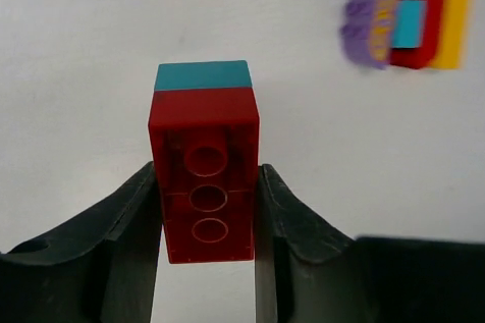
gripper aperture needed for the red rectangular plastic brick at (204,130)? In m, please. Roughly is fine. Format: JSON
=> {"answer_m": 0.03}
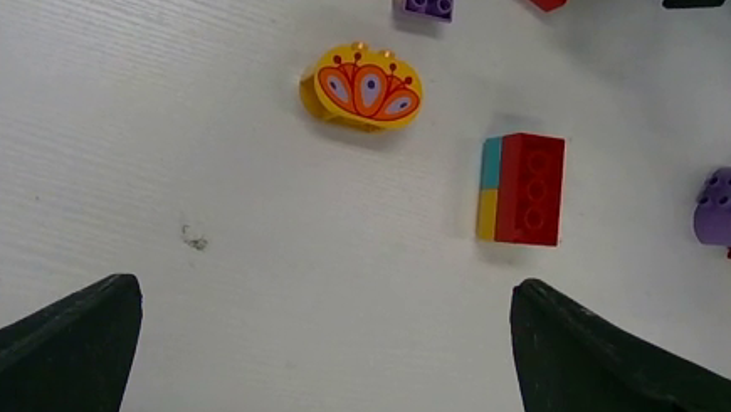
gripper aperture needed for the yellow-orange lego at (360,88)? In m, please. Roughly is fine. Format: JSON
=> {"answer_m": 0.04}
